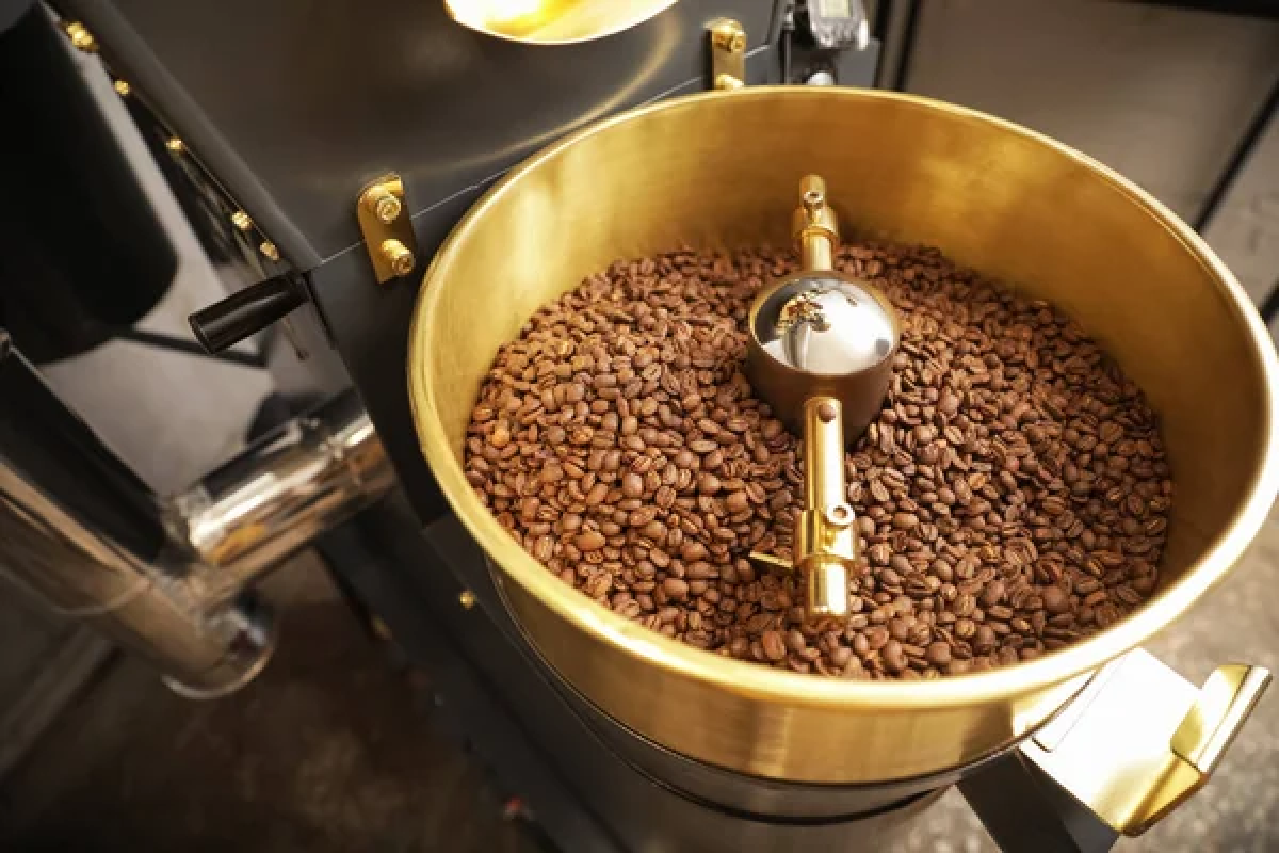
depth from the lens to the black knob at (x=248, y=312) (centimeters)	46
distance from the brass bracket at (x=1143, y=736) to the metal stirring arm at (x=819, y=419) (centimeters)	19
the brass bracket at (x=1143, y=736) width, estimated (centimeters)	6
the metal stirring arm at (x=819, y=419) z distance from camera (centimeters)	44
